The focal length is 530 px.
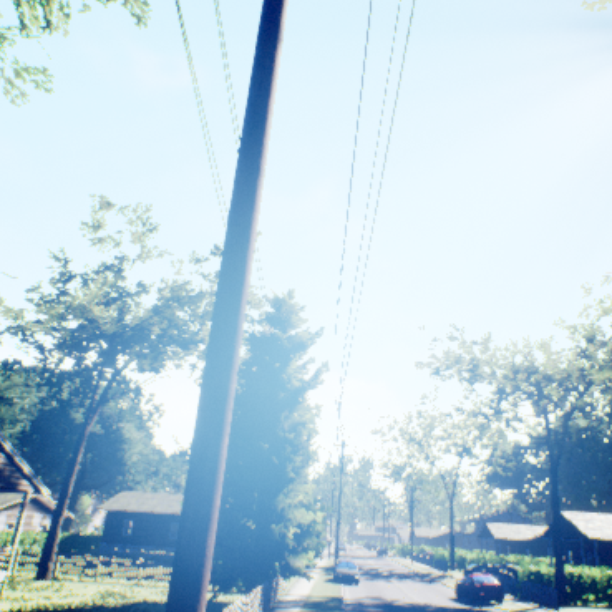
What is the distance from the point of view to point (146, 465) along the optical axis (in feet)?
256

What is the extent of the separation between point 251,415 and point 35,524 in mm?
41450

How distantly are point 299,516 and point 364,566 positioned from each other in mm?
44309

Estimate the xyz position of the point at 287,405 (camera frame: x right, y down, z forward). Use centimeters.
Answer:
(-88, 549, 2869)

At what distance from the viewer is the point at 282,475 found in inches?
1023

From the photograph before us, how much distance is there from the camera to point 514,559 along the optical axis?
220 feet

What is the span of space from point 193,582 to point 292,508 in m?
24.5

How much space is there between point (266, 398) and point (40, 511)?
43605mm

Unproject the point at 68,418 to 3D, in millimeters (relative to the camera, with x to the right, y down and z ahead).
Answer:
(-29792, 14569, 69002)

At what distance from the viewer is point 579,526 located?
4216 centimetres

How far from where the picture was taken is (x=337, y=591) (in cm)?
3264

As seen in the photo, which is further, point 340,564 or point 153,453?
point 153,453

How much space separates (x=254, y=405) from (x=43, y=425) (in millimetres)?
49611

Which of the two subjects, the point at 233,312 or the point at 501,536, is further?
the point at 501,536

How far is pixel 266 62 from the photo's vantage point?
14.2ft

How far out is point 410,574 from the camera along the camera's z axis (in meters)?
53.2

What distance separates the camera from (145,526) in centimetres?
5657

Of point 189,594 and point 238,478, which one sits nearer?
point 189,594

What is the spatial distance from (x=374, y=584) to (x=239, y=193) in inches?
1686

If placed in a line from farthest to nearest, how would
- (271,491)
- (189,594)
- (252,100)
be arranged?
(271,491) → (252,100) → (189,594)

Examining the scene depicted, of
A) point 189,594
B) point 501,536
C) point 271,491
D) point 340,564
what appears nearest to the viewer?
point 189,594

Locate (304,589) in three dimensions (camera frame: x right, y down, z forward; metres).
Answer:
(0.00, 17.92, 32.58)

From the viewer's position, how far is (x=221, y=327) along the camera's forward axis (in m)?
3.42
